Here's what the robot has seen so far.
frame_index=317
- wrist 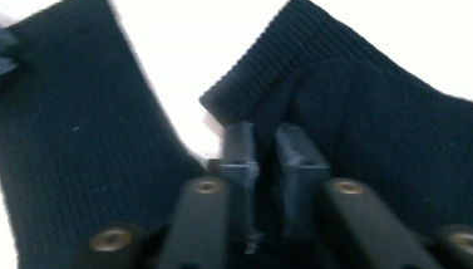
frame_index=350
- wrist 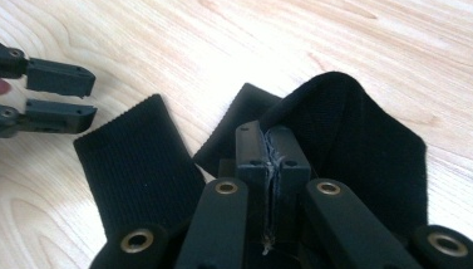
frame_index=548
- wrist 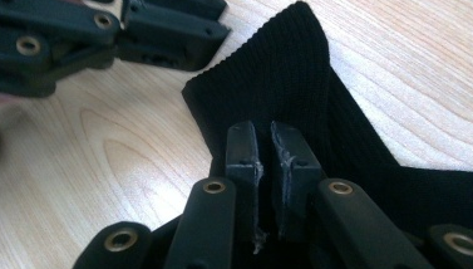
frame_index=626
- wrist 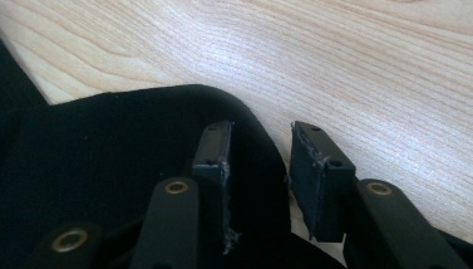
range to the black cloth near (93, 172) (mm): 97
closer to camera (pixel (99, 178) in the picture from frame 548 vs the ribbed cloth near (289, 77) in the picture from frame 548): ribbed cloth near (289, 77) in the picture from frame 548
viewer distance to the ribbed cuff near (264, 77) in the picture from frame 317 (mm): 100
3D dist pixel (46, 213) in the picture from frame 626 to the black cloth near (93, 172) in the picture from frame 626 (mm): 21
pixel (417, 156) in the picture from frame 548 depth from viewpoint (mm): 122
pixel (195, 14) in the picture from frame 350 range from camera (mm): 243
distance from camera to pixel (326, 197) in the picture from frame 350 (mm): 70
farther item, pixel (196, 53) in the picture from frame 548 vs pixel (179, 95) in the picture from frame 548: pixel (179, 95) in the picture from frame 548
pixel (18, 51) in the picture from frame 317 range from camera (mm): 101
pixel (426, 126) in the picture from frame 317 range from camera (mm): 98
